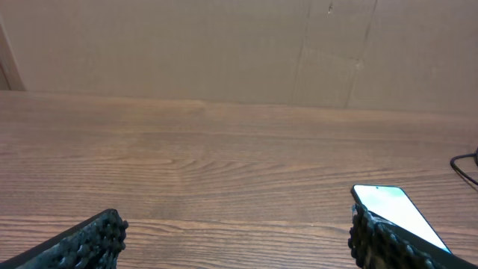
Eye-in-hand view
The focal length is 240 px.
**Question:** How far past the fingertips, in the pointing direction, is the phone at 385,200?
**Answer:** 0.192m.

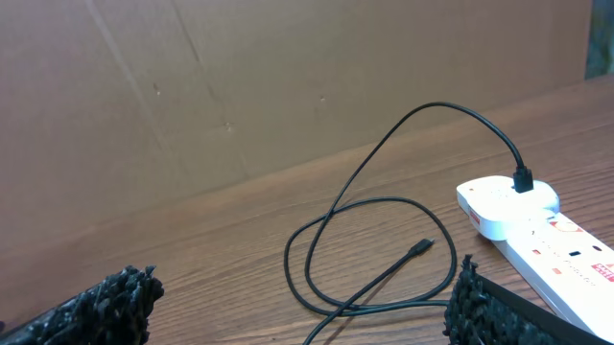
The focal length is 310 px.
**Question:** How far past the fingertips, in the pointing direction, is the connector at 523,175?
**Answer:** 0.179m.

